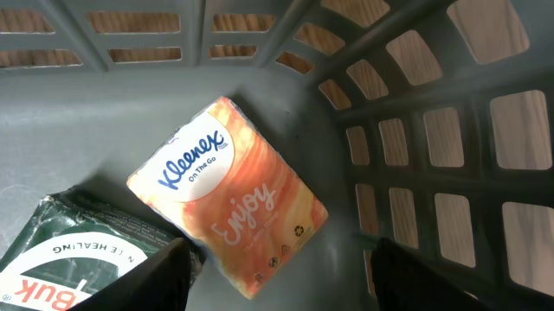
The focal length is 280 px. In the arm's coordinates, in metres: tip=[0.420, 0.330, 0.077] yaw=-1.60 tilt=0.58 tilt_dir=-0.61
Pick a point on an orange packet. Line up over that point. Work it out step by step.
Orange packet: pixel (216, 180)
Going straight down, the gripper lands at: (256, 236)
Offset right in the image ≈ -0.017 m
Offset up in the image ≈ 0.024 m
Image right, in the arm's axes = (cos(yaw), sin(yaw)) = (cos(-1.60), sin(-1.60)) = (-0.029, -1.000)
Image up, in the arm's axes = (-sin(yaw), cos(yaw)) = (1.000, -0.029)
Move = offset right × image right + offset up × image up = -0.017 × (-0.029, -1.000) + 0.024 × (1.000, -0.029) = (0.024, 0.016) m
New position = tip + move = (0.420, 0.330) + (0.024, 0.016) = (0.444, 0.346) m
Length of the move = √(0.024² + 0.016²) = 0.029 m
Lined up before the move (within 0.02 m)? 0.029 ≥ 0.02, so no
